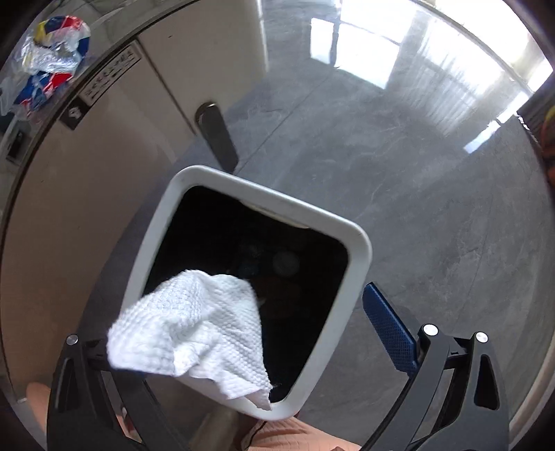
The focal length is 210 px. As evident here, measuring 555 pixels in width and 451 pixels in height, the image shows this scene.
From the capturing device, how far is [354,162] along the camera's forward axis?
19.89 inches

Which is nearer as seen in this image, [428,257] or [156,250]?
[156,250]

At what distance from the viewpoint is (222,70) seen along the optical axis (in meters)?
0.278

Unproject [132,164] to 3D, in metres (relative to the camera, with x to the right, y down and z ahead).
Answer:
(-0.223, -0.098, 0.264)

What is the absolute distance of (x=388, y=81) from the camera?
58.1 cm

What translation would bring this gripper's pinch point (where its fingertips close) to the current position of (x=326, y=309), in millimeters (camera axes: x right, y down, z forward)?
(43, 36, 47)

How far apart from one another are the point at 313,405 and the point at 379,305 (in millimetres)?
494

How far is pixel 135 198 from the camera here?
313 mm

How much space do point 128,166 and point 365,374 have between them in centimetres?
63.7

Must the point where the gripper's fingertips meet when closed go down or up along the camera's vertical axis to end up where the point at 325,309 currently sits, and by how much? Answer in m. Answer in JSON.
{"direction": "down", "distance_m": 0.036}

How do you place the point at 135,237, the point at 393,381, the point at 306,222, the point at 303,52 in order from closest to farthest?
the point at 306,222, the point at 393,381, the point at 135,237, the point at 303,52

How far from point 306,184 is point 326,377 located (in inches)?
18.29

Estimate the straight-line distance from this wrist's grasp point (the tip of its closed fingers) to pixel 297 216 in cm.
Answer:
7.8

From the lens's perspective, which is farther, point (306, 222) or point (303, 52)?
point (303, 52)

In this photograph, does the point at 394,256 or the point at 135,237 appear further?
the point at 135,237

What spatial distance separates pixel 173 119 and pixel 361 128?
49.1 cm

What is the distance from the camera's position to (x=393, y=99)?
557 mm

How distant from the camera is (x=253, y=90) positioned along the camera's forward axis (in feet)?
1.910

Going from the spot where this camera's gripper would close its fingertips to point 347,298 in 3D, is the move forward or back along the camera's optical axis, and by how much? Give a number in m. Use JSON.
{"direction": "forward", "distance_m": 0.036}

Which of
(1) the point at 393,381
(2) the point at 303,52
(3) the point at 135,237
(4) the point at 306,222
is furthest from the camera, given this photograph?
(2) the point at 303,52

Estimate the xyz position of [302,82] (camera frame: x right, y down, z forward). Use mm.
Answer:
(84, -481, 583)

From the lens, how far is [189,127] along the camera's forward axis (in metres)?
0.320

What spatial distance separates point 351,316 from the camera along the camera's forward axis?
41.8cm

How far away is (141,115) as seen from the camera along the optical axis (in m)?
0.220

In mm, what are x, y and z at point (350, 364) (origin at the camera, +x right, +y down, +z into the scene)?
(170, 316, 397)

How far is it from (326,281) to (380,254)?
32.6cm

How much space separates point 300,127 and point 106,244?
1.778 ft
